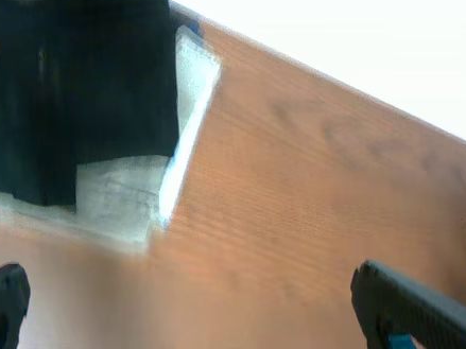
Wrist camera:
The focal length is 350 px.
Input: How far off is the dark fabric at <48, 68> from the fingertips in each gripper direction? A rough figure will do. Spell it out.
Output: left by five inches; up by one inch; forward by eight inches
